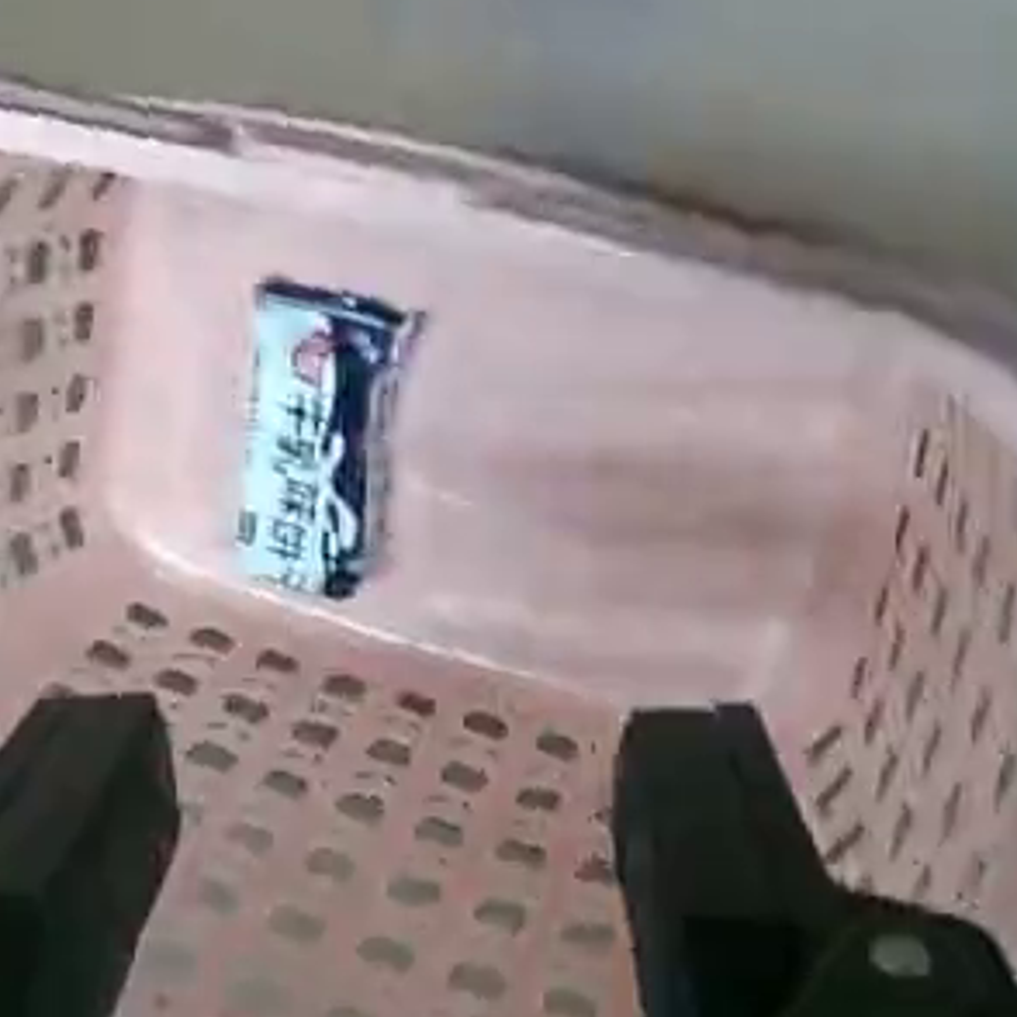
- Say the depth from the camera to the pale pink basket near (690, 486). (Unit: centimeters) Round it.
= 38
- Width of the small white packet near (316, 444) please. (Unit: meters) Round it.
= 0.04
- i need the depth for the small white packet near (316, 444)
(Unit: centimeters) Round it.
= 38
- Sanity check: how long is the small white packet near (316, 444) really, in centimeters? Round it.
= 9
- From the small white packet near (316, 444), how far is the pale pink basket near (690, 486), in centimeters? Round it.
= 11
